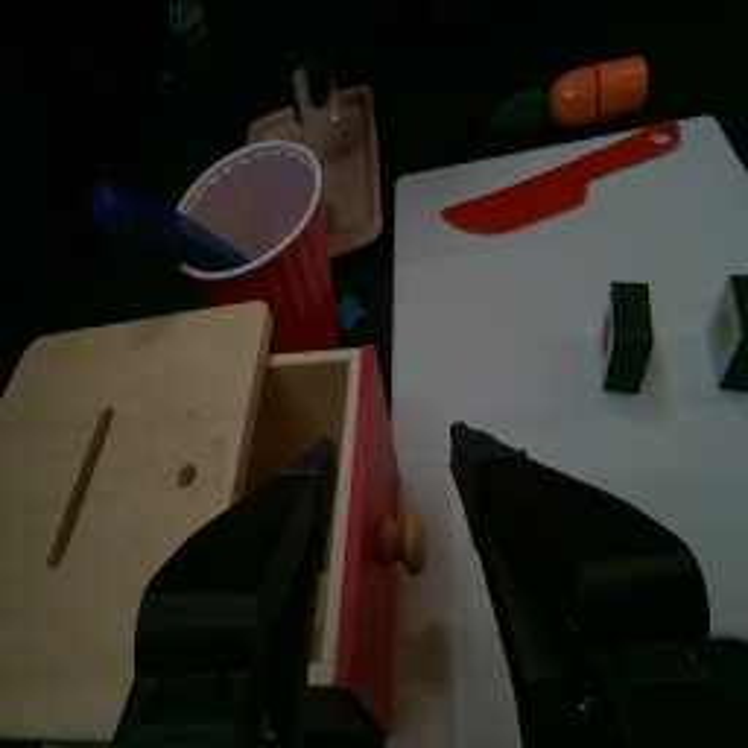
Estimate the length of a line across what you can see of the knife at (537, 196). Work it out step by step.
Real size ≈ 17.6 cm
Opposite edges: (460, 227), (680, 139)
Size in pixels = √((680 − 460)² + (227 − 139)²) = 237 px
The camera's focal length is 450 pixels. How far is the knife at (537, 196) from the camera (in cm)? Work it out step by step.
Depth = focal length × real size ÷ size in pixels = 450 × 17.6 ÷ 237 = 33.4 cm
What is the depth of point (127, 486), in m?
0.183
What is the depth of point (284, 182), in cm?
29.2
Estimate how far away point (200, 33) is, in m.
0.665
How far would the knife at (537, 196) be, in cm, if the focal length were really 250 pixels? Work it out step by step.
Depth = focal length × real size ÷ size in pixels = 250 × 17.6 ÷ 237 = 18.6 cm
